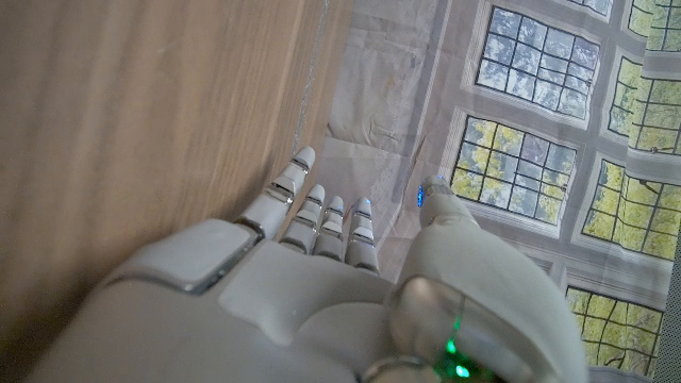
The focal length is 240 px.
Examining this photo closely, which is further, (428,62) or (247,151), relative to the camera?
(428,62)

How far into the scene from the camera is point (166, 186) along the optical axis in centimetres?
8.2

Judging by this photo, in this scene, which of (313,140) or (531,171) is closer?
(313,140)

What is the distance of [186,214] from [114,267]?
0.100ft

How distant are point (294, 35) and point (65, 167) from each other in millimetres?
169

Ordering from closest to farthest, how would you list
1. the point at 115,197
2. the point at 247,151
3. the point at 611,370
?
the point at 115,197 → the point at 247,151 → the point at 611,370

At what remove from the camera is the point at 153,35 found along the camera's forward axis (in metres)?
0.07

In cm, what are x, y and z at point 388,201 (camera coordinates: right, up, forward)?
(9.4, -0.3, 50.3)

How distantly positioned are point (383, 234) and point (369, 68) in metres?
0.34

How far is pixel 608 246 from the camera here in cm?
54.6

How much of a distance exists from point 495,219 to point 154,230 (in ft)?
1.91

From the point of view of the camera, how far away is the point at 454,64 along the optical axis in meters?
0.51

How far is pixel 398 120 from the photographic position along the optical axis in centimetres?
51.0

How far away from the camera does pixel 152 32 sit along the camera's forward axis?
2.58 inches

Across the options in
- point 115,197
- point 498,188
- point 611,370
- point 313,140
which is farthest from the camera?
point 611,370

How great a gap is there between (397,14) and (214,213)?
0.58m

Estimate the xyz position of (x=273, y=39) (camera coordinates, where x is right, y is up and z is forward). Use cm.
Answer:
(-4.3, 9.1, 14.5)

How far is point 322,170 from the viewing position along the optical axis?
512 millimetres

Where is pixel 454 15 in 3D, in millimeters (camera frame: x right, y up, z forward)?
(238, 369, 511)

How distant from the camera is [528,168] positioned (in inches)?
20.29

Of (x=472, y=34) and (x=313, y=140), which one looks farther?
(x=472, y=34)

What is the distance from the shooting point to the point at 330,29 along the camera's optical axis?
1.045 feet

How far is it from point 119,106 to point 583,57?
0.80 meters
